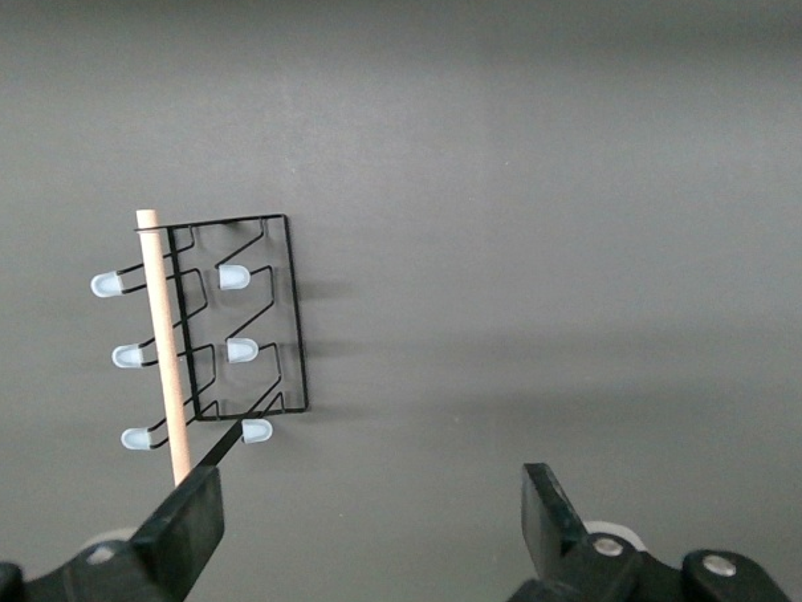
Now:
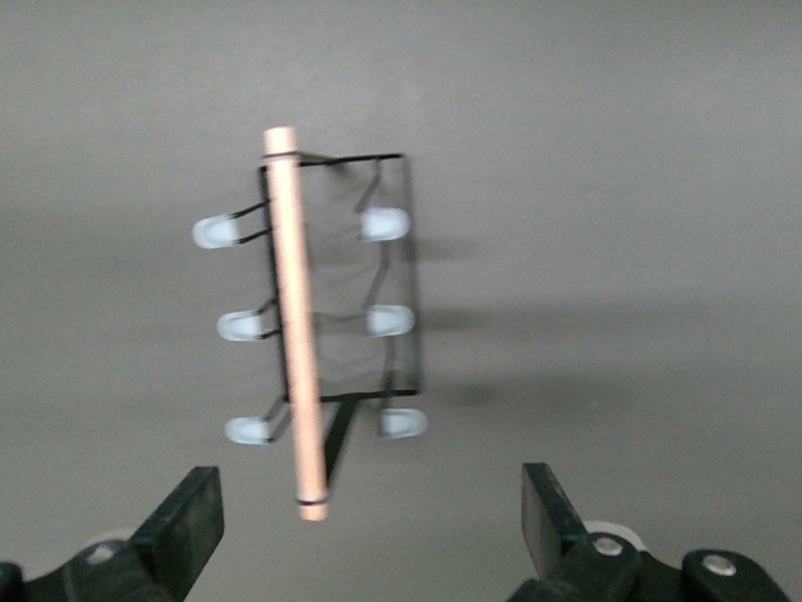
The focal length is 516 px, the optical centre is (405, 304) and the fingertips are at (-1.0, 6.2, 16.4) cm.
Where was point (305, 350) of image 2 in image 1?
[172, 374]
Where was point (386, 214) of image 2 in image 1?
[236, 268]
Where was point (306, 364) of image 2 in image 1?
[172, 385]
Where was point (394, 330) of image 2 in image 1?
[247, 358]
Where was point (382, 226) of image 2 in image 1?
[234, 277]
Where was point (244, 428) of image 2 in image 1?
[132, 437]
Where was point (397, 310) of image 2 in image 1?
[248, 342]
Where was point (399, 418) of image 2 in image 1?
[253, 426]
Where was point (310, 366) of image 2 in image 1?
[176, 386]
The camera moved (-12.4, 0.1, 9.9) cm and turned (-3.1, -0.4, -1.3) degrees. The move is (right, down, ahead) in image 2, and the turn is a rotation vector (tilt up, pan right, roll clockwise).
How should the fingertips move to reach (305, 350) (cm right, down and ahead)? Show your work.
Same point in image 1: (172, 374)
Lens distortion: small
Corrected for the turn = (172, 374) rotated by (3.1, 0.4, 1.3) degrees = (176, 340)
Shift in x = 176 - 305 = -129 px
Pixels from centre = 176 - 405 = -229 px
Depth = (focal length · move right - pixels from centre · move ahead) / shift = (516 · (-12.4) - (-229) · 9.9) / (-129) = (-6398.4 - (-2267.1)) / (-129) = -4131.3 / (-129) = 32.0 cm
Right of the camera = (x - centre x) · depth / focal length = (305 - 405) · 32.0 / 516 = -6.2 cm
Down from the camera = (y - centre y) · depth / focal length = (350 - 304) · 32.0 / 516 = 2.9 cm
From the fingertips = (right, down, depth) - fingertips = (-6.2, 2.9, 32.0) - (-1.0, 6.2, 16.4) = (-5.2, -3.3, 15.6) cm
Between the fingers? no
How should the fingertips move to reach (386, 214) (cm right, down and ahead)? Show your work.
Same point in image 1: (236, 268)
Lens distortion: small
Corrected for the turn = (236, 268) rotated by (3.1, 0.4, 1.3) degrees = (240, 236)
Shift in x = 240 - 386 = -146 px
Pixels from centre = 240 - 405 = -165 px
Depth = (focal length · move right - pixels from centre · move ahead) / shift = (516 · (-12.4) - (-165) · 9.9) / (-146) = (-6398.4 - (-1633.5)) / (-146) = -4764.9 / (-146) = 32.6 cm
Right of the camera = (x - centre x) · depth / focal length = (386 - 405) · 32.6 / 516 = -1.2 cm
Down from the camera = (y - centre y) · depth / focal length = (214 - 304) · 32.6 / 516 = -5.7 cm
From the fingertips = (right, down, depth) - fingertips = (-1.2, -5.7, 32.6) - (-1.0, 6.2, 16.4) = (-0.2, -11.9, 16.2) cm
Between the fingers? no
